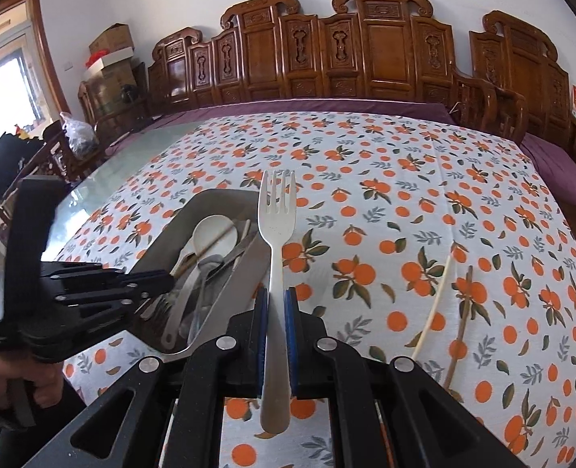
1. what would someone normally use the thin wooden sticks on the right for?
picking up food, if they're chopsticks
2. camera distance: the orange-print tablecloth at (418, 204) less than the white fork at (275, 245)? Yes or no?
No.
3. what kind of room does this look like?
it looks like a dining room, with a cloth-covered table and carved wooden chairs around it.
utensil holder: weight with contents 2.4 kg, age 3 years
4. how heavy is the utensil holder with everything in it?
2.4 kg
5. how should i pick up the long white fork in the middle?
by the handle, not the tines
